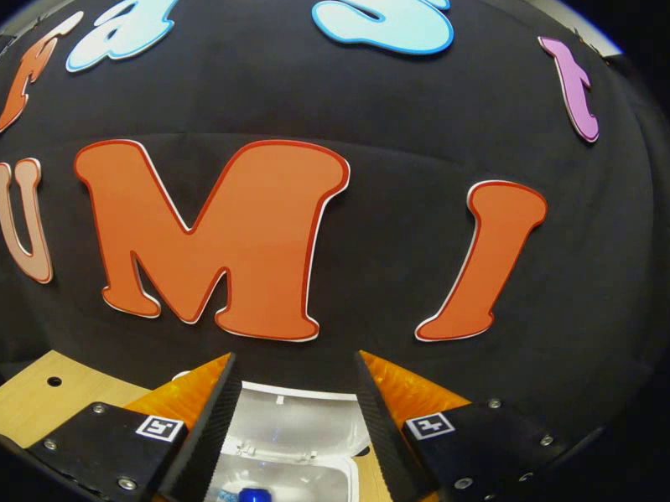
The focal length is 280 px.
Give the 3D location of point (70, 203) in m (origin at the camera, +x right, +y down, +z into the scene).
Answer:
(-0.355, -0.072, 0.224)

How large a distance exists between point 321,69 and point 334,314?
33.6 cm

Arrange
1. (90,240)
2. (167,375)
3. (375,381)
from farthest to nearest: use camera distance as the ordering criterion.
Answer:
(167,375)
(90,240)
(375,381)

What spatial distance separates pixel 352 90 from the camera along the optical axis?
241 mm

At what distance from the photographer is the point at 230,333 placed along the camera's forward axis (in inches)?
13.32

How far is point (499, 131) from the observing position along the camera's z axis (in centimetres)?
27.4

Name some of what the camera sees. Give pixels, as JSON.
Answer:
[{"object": "garbage bin", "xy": [334, 443]}]

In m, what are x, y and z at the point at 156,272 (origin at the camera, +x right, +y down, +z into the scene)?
(-0.222, 0.034, 0.282)

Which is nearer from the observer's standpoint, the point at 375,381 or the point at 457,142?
the point at 375,381

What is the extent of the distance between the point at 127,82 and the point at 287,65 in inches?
8.24

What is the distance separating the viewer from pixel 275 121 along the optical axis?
24.3 centimetres

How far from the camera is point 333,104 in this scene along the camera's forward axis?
0.802ft

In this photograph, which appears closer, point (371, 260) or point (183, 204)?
point (183, 204)

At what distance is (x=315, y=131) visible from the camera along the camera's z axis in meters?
0.253

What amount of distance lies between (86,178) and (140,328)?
271mm

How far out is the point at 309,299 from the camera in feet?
1.065

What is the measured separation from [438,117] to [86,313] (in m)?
0.638

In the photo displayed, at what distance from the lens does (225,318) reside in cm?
32.2
